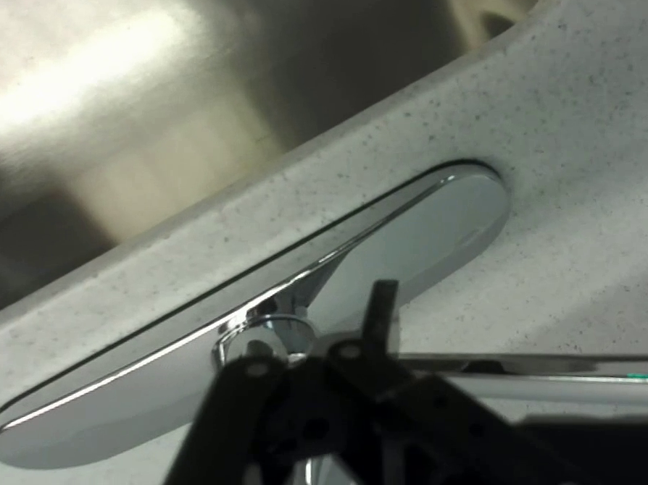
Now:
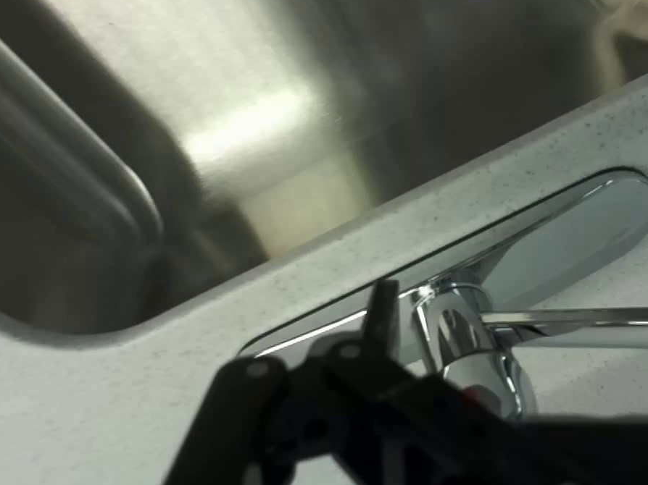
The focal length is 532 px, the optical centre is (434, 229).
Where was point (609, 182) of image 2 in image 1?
[447, 178]
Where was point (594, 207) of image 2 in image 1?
[430, 210]
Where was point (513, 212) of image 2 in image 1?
[331, 222]
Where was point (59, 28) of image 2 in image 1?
out of view
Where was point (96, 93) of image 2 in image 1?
out of view
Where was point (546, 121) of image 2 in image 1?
[358, 109]
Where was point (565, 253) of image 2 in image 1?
[404, 263]
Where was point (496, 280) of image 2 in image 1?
[322, 301]
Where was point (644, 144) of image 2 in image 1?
[484, 132]
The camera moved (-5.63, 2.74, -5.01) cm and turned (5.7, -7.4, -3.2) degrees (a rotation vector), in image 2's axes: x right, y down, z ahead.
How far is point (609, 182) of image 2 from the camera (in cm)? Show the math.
Same point in image 1: (447, 178)
Lens distortion: small
Without the rotation = (447, 178) rotated by (-5.7, 7.4, 3.2) degrees = (518, 234)
Disparity in x = 518 - 609 = -91 px
Pixels from centre = 518 - 434 = 84 px
Depth = (focal length × move right - pixels from centre × move ahead) / disparity = (532 × (-5.63) - 84 × (-5.01)) / (-91) = (-2995.16 - (-420.84)) / (-91) = -2574.32 / (-91) = 28.3 cm
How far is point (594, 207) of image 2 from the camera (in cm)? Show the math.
Same point in image 1: (430, 210)
Lens distortion: small
Without the rotation = (430, 210) rotated by (-5.7, 7.4, 3.2) degrees = (499, 265)
Disparity in x = 499 - 594 = -95 px
Pixels from centre = 499 - 434 = 65 px
Depth = (focal length × move right - pixels from centre × move ahead) / disparity = (532 × (-5.63) - 65 × (-5.01)) / (-95) = (-2995.16 - (-325.65)) / (-95) = -2669.51 / (-95) = 28.1 cm
